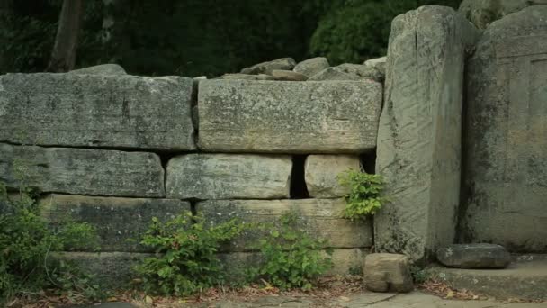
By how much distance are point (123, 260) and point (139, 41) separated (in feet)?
19.8

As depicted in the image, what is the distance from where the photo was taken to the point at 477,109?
779cm

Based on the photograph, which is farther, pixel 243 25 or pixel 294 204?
pixel 243 25

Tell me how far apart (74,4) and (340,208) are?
5.37 metres

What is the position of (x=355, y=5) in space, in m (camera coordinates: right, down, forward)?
(1.25, -2.25, 12.16)

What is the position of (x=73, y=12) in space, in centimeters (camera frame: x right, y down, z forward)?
(-272, -193, 1085)

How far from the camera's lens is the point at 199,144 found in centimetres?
748

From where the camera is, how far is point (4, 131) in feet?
24.3

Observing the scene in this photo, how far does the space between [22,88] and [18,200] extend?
1029 millimetres

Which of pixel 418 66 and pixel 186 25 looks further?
pixel 186 25

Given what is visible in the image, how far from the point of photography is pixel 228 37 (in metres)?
13.6

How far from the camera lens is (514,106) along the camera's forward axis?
300 inches

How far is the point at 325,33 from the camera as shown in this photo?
484 inches

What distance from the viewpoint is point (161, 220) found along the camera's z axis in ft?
24.2

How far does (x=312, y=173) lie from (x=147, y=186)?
61.2 inches

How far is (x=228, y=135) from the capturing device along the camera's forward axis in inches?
294

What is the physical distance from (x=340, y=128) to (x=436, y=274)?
160cm

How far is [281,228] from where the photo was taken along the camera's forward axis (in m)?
7.47

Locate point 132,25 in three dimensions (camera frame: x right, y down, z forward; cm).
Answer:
(-222, -202, 1255)

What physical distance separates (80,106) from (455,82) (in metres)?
3.52

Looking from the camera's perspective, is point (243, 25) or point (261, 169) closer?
point (261, 169)
